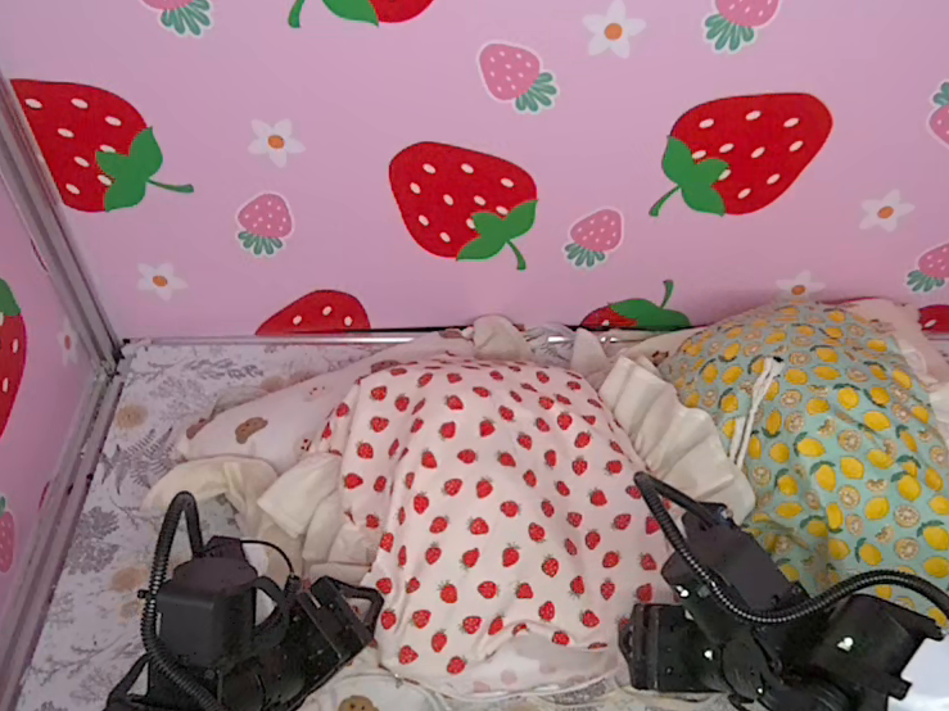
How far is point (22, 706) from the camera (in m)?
0.933
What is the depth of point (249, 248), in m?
1.178
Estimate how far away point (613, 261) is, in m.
1.201
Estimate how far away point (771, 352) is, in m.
0.913
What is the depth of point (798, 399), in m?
0.865
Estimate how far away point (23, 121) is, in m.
1.017
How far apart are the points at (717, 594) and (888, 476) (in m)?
0.310
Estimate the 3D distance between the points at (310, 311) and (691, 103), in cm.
56.1
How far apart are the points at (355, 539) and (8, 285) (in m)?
0.526
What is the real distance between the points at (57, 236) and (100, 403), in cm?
23.7
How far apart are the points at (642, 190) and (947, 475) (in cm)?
48.6
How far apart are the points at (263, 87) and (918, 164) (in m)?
0.745
